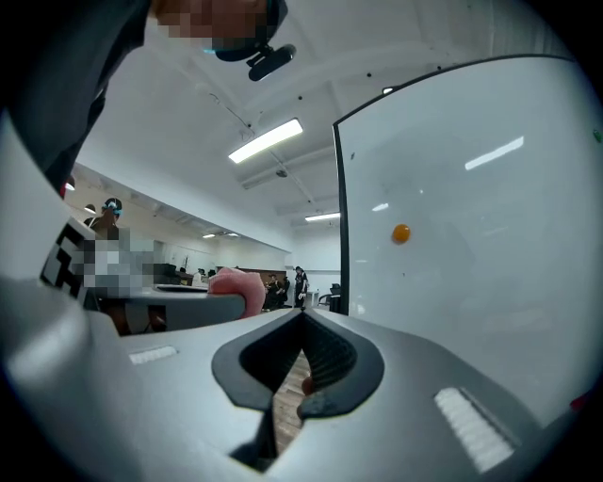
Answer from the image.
depth to the cloth located at (x=235, y=282) (metres)	0.12
depth to the spot at pixel (x=327, y=175) (metres)	2.76
depth to the spot at pixel (x=232, y=237) (metres)	5.02
depth to the spot at pixel (x=409, y=278) (metres)	0.21
depth to the spot at pixel (x=303, y=252) (metres)	4.72
depth to the spot at pixel (x=418, y=140) (metres)	0.22
the spot at pixel (x=259, y=206) camera depth (metres)	3.66
the spot at pixel (x=250, y=345) camera distance (metres)	0.06
